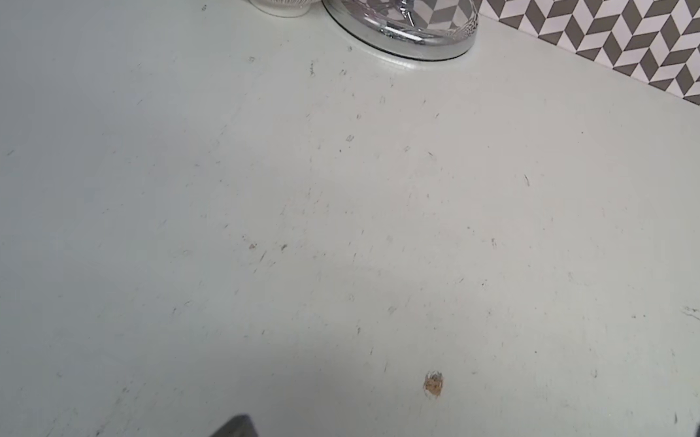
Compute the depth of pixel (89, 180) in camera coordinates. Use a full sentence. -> The distance from the camera to pixel (89, 180) is 26.6 centimeters.
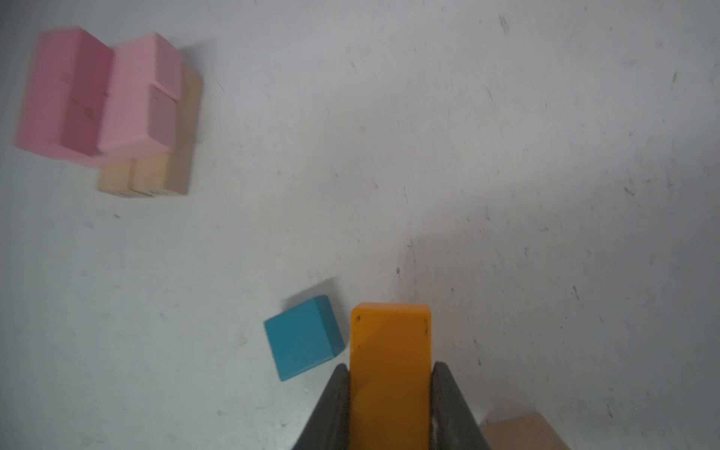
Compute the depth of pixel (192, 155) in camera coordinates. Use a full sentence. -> The distance from the camera to pixel (192, 155) is 15.8 centimeters.
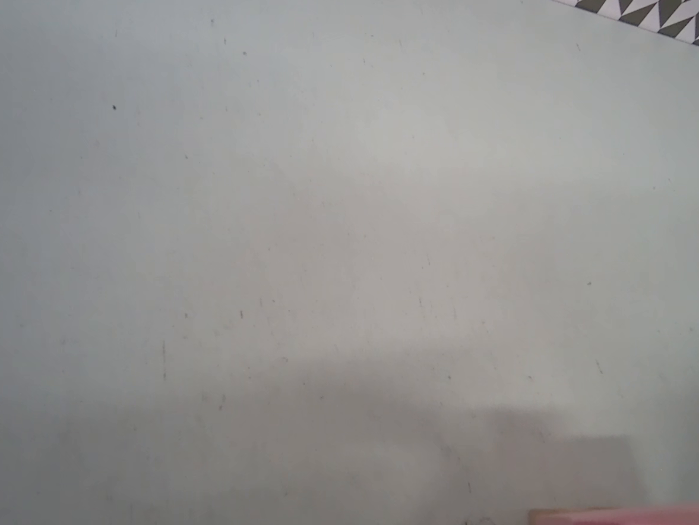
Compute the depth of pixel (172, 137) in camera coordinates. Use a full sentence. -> The distance from the camera to pixel (172, 137) is 15.2 centimeters.
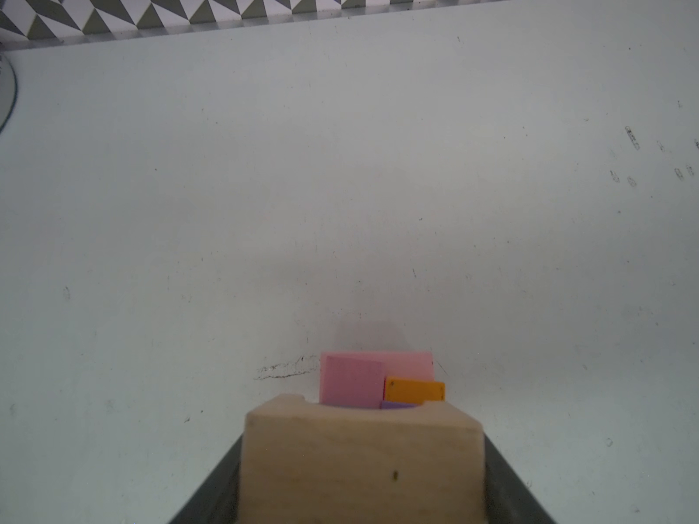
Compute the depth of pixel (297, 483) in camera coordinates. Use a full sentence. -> The distance from the camera to pixel (297, 483) is 7.1 centimeters.
